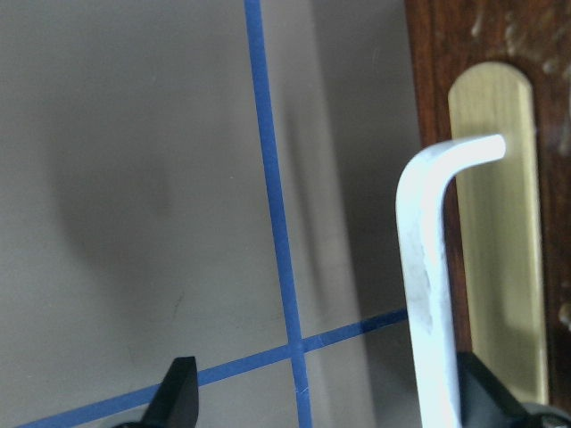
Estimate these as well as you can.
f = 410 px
Point to the white handle.
=> column 424, row 267
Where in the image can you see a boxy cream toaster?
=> I don't see a boxy cream toaster.
Guess how far the point at column 462, row 223 is from the lens. Reply in plain English.
=> Somewhere near 0.159 metres.
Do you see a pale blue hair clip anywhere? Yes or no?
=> No
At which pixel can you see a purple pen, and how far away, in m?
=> I can't answer that: there isn't a purple pen in the photo.
what is distance of the point at column 144, row 227 to the camera
Reply in plain English.
=> It's about 0.235 metres away.
